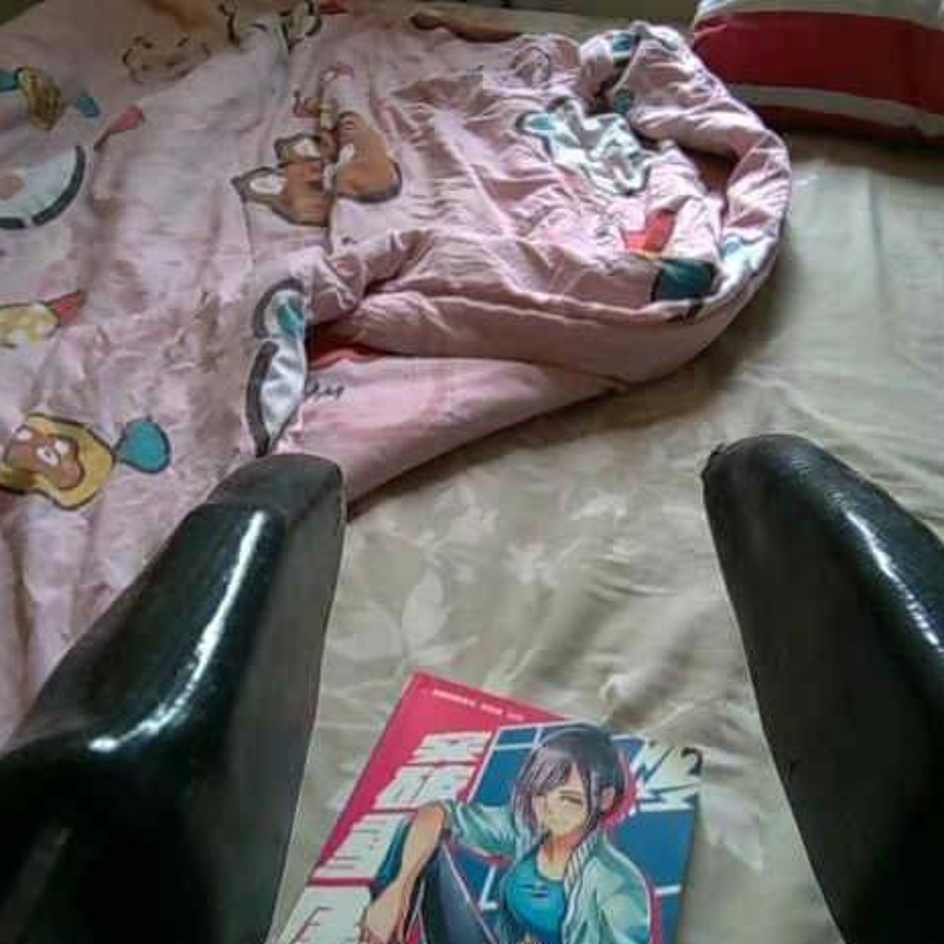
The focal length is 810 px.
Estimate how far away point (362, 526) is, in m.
0.493
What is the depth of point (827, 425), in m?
0.560
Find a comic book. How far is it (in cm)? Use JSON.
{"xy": [510, 837], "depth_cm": 35.1}
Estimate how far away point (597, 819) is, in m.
0.356
